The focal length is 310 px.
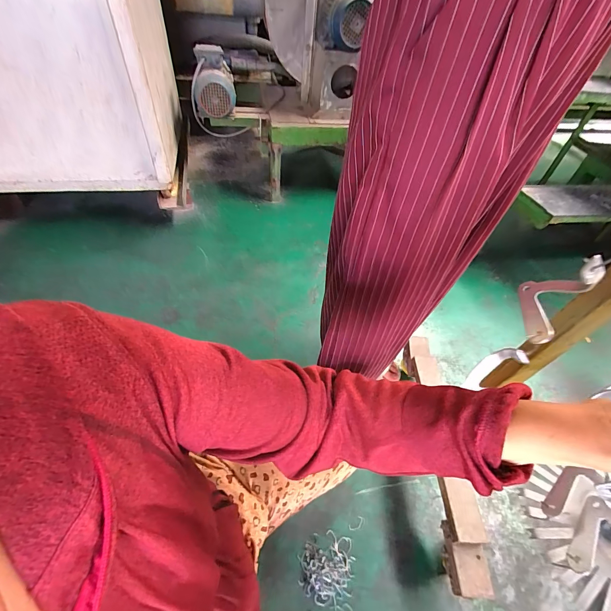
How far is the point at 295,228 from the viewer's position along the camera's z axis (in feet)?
4.657

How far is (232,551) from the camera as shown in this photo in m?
0.401

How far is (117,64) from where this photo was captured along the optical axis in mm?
876

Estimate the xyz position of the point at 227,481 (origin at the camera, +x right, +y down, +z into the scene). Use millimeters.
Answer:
(-123, 278, 489)

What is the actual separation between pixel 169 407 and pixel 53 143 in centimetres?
127.1

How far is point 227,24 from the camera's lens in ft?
5.111

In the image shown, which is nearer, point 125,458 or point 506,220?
point 125,458

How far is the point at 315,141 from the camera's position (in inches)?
52.95

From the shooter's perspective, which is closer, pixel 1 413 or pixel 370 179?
pixel 1 413

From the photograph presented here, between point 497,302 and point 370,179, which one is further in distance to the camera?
point 497,302

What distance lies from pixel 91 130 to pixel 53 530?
1.253 meters

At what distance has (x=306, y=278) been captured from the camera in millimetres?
1211

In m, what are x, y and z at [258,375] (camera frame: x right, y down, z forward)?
(-0.038, 0.056, 0.251)

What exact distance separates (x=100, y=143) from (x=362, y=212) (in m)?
1.103

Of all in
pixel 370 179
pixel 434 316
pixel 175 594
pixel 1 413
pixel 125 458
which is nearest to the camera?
pixel 1 413

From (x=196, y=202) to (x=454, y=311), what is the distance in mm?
1254

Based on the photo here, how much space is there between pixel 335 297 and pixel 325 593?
0.599 m

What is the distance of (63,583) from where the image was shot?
0.460ft

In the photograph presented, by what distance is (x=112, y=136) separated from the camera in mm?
1036

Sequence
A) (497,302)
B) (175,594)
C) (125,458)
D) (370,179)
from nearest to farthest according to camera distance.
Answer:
(125,458) → (175,594) → (370,179) → (497,302)

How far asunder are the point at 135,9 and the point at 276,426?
43.65 inches

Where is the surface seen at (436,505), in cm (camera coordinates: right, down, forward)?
(31.2, 47.7, 74.0)

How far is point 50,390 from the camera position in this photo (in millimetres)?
147
